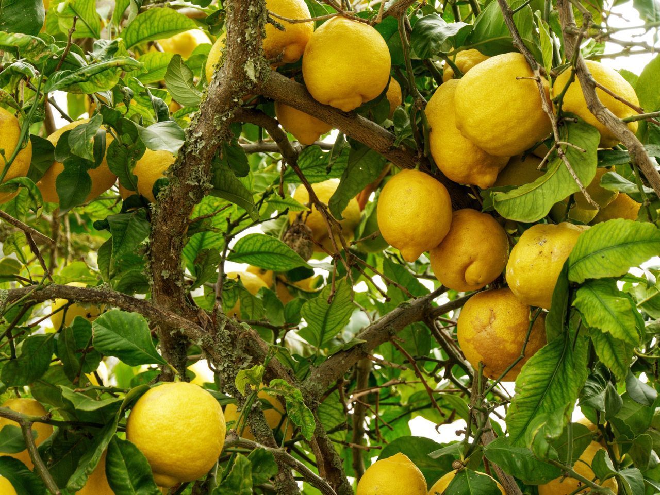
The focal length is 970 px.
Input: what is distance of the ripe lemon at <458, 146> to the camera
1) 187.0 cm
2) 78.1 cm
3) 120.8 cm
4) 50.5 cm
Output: 2)
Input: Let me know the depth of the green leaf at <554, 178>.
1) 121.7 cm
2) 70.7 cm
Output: 2)
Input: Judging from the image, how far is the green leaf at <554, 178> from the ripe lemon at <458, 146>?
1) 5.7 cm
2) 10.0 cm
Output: 2)
